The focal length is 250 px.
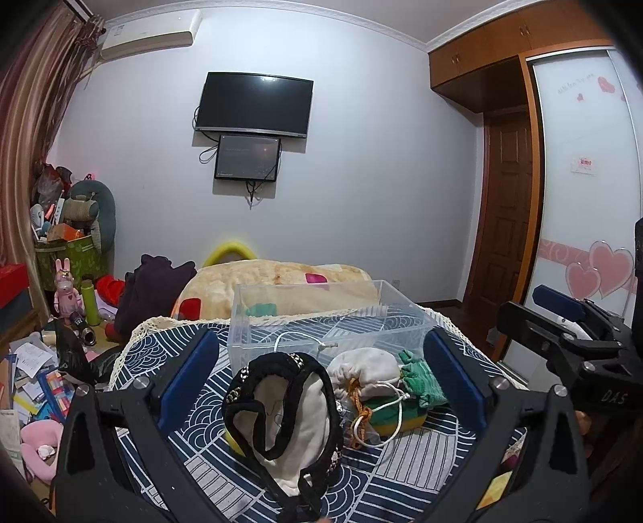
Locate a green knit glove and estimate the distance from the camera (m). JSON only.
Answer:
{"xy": [422, 380], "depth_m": 0.213}

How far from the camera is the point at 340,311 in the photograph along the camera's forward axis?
1.401ft

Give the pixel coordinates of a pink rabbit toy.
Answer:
[64,282]

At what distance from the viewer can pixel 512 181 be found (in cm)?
156.5

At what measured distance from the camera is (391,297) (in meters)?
0.401

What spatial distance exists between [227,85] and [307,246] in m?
1.239

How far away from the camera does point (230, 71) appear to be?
1.221 metres

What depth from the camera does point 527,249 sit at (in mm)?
995

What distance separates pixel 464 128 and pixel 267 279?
2.245 m

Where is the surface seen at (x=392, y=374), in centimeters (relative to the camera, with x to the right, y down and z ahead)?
(7.0, 11.3, 21.9)

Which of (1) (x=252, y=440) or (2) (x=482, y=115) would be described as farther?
(2) (x=482, y=115)

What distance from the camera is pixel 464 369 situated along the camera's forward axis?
0.073 meters

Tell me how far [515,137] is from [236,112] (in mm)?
2226

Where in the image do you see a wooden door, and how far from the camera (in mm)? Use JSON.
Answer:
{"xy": [506, 209], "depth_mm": 1651}

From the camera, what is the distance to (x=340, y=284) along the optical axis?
1.345 ft

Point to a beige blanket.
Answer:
(281, 282)

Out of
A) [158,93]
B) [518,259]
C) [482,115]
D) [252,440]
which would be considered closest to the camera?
[252,440]

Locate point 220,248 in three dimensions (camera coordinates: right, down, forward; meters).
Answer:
(-0.663, -0.073, 1.511)

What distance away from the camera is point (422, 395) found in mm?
199

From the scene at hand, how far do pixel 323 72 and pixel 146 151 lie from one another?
1.331 metres

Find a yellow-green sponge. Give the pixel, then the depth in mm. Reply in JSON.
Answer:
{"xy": [407, 419], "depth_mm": 191}

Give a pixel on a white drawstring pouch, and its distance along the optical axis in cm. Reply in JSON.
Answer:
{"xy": [366, 368], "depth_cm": 22.1}
